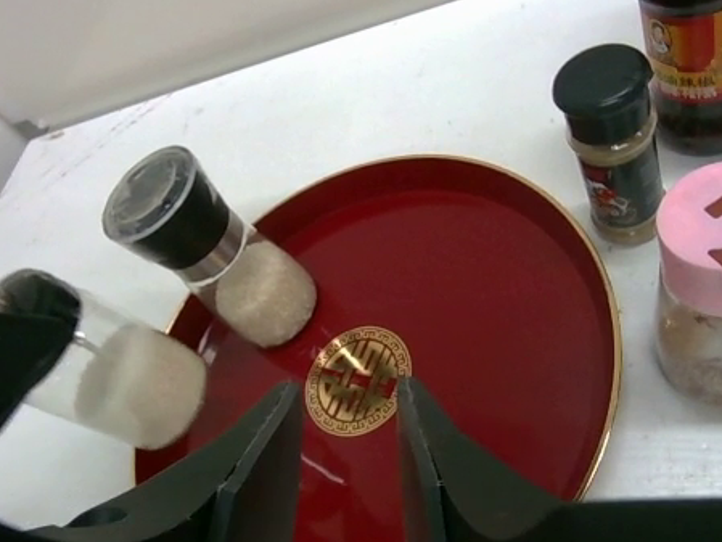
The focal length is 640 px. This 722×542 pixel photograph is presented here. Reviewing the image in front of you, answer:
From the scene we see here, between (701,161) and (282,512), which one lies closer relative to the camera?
(282,512)

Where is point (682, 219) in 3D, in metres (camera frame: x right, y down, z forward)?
(0.112, -0.018, 0.220)

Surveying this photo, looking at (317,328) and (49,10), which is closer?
(317,328)

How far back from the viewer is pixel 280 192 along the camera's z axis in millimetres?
510

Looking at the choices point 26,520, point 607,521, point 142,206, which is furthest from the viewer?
point 26,520

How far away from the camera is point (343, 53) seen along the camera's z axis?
0.58 metres

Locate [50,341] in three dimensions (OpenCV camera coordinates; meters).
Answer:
(-0.138, 0.032, 0.280)

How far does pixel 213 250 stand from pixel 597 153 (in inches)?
7.98

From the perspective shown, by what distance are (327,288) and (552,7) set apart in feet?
0.89

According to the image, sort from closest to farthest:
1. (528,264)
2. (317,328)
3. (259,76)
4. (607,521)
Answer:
(607,521) → (528,264) → (317,328) → (259,76)

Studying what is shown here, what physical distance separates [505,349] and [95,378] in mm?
211

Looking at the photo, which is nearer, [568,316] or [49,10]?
[568,316]

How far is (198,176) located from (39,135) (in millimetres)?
664

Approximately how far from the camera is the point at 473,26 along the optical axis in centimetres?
51.1

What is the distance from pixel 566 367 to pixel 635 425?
4.3cm

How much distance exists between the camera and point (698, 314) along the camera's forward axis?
0.754 feet

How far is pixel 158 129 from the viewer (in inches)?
26.09

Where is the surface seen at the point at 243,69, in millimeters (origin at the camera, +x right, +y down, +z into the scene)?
(-117, -200, 645)

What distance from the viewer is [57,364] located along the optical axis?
11.37 inches

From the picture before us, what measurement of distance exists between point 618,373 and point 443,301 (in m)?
0.12

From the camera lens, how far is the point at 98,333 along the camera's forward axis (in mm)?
313

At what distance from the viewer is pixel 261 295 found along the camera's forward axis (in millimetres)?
381

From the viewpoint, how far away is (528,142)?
0.42m
